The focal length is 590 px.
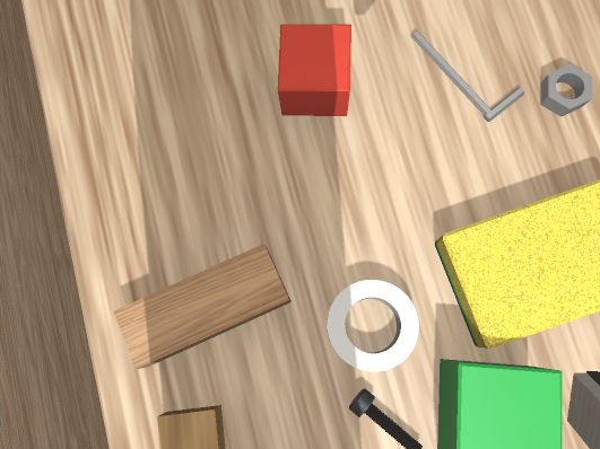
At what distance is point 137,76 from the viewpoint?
0.395 metres

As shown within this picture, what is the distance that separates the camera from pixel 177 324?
0.339 m

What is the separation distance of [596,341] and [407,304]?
0.377 ft

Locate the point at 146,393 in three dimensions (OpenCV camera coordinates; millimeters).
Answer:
(-93, 103, 357)

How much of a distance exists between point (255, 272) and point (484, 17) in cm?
22.5

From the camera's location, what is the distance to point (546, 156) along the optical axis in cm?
37.5

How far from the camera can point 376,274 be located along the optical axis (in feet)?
1.199

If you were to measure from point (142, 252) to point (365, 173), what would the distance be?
0.150 meters

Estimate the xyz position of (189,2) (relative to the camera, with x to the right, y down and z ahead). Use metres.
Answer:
(-0.076, -0.152, 0.404)

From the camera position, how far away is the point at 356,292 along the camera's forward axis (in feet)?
1.132

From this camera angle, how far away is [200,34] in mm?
399

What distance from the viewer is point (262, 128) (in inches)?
15.17

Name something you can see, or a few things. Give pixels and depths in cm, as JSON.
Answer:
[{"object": "block", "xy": [201, 307], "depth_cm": 34.1}, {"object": "sponge", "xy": [545, 263], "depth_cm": 33.6}, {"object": "cube", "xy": [314, 69], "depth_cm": 34.7}, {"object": "bolt", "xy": [383, 421], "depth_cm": 34.0}]

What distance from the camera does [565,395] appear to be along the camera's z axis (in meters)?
0.349

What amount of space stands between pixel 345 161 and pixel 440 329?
11.9 cm
